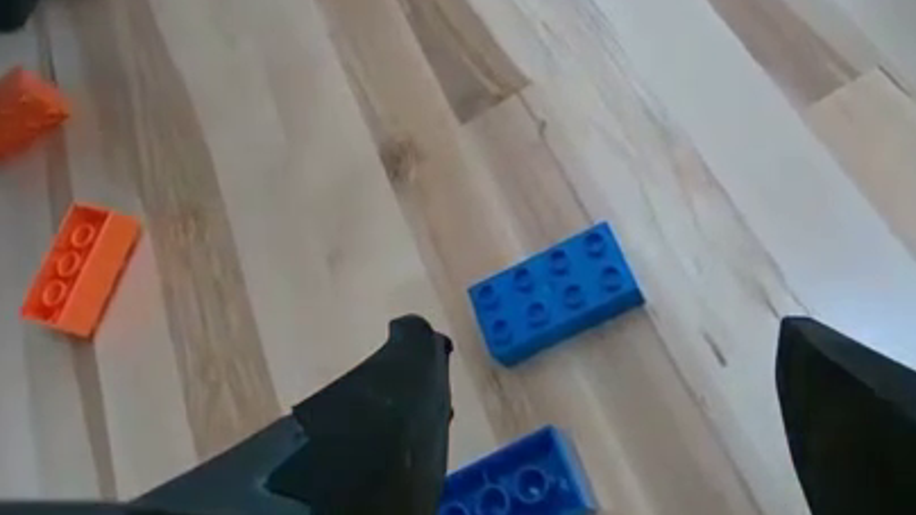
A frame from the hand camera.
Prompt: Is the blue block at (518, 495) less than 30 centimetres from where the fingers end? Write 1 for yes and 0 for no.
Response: 1

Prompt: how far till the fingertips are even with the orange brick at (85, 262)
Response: 24.7 centimetres

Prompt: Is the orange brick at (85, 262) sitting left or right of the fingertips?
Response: Left

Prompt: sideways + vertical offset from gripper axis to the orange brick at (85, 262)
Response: 24.4 centimetres to the left; 9.0 centimetres down

